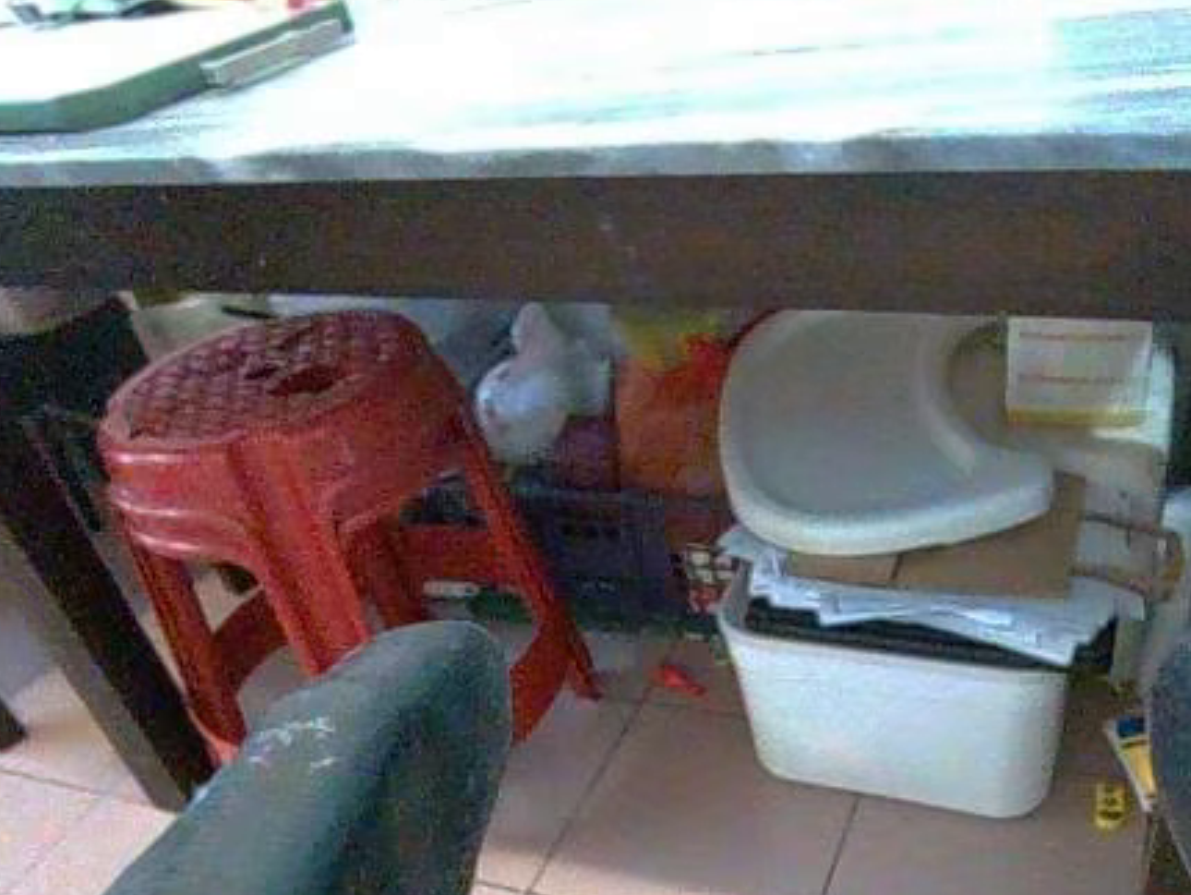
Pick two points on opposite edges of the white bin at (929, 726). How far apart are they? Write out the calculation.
Actual size ≈ 28.8 cm
Endpoints: (734, 667), (1052, 764)
Apparent size = sqrt((1052 - 734)^2 + (764 - 667)^2) = 332 px
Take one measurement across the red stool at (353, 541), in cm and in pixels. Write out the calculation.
Actual size ≈ 32.1 cm
Endpoints: (158, 616), (502, 485)
Apparent size = sqrt((502 - 158)^2 + (616 - 485)^2) = 368 px
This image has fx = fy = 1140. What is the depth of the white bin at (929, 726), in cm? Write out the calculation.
Depth = focal length * actual size / apparent size = 1140 * 28.8 / 332 = 98.9 cm
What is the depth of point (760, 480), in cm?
100.2
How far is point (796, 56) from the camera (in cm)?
59.5
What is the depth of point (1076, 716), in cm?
109.5
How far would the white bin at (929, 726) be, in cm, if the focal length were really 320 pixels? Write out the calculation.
Depth = focal length * actual size / apparent size = 320 * 28.8 / 332 = 27.8 cm
